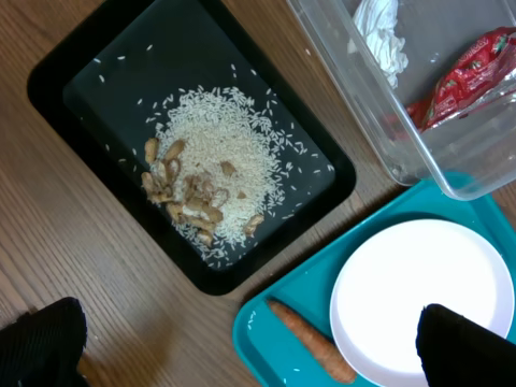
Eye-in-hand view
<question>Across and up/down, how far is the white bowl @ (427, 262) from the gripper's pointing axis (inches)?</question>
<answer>7.1 inches right; 5.9 inches down</answer>
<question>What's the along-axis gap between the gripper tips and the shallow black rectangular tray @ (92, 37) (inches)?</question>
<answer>Approx. 11.0 inches</answer>
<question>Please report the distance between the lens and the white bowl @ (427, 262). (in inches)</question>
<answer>Approx. 14.1 inches</answer>
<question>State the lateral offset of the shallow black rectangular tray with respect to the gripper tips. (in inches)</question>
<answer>5.8 inches left</answer>
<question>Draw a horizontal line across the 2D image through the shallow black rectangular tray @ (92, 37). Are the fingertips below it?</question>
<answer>Yes</answer>
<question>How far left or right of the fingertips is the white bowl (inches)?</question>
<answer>7.1 inches right</answer>
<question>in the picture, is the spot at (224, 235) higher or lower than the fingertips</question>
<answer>Higher</answer>
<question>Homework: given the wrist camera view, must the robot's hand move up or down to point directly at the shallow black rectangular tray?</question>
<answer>Up</answer>
